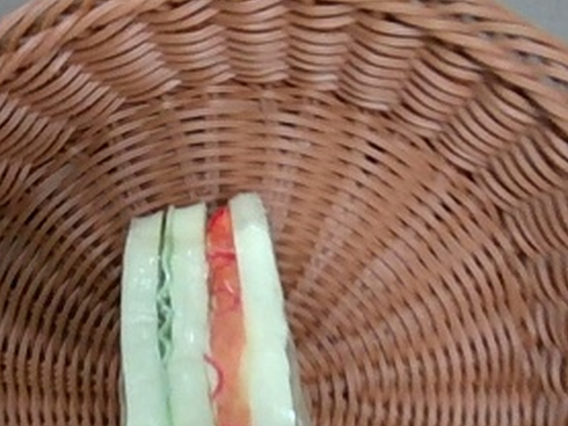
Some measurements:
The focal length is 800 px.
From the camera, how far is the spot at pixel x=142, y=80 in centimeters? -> 26.9
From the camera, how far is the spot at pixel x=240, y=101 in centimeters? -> 28.2
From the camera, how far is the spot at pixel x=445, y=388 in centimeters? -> 29.8
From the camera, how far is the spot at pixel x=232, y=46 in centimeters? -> 26.1
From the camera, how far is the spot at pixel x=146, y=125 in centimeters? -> 28.0
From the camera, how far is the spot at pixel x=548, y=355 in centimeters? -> 30.1
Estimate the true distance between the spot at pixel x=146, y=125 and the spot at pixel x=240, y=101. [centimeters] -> 3.4
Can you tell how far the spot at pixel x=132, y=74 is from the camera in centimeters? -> 26.3
